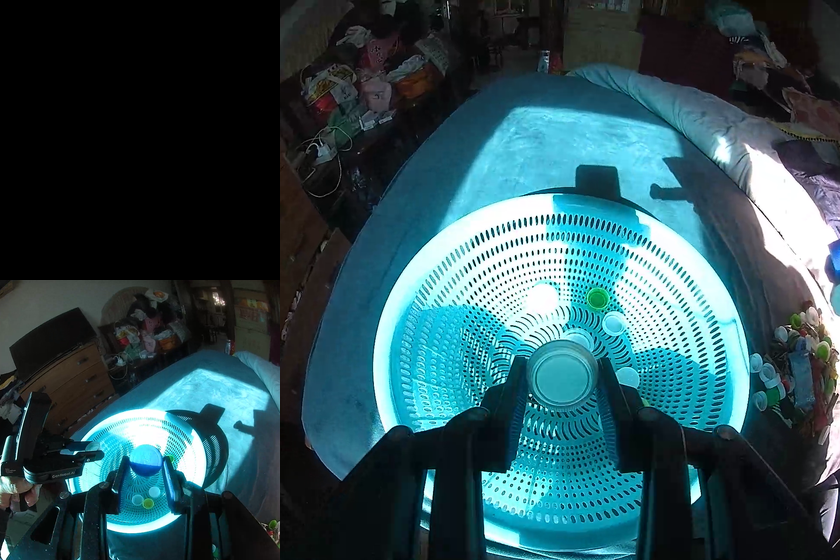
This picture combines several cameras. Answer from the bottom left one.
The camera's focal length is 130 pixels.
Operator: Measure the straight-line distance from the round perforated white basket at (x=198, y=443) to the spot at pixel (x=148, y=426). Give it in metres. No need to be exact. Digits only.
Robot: 0.18
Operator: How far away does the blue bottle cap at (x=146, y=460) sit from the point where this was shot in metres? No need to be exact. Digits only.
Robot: 0.11
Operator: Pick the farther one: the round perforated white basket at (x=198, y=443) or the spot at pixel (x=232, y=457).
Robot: spot at pixel (x=232, y=457)
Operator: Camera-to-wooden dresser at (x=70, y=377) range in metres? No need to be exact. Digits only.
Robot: 0.98
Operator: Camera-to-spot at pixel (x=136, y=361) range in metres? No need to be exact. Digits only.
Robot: 1.37
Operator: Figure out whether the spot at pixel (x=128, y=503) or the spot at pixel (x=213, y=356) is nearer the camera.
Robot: spot at pixel (x=128, y=503)
